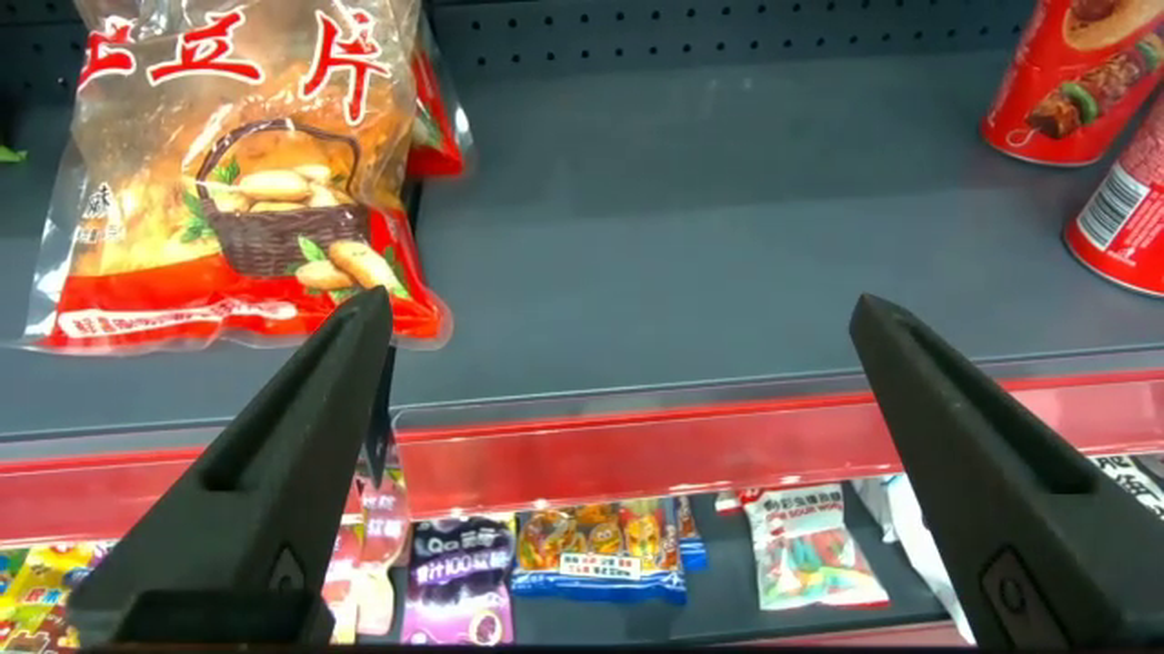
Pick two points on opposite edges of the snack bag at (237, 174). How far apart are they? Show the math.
Real span ≈ 16.1 cm
Opposite edges: (59, 178), (402, 171)
Apparent span = √((402 - 59)² + (178 - 171)²) = 343 px
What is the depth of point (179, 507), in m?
0.072
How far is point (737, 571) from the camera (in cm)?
54.4
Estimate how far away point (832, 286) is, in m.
0.274
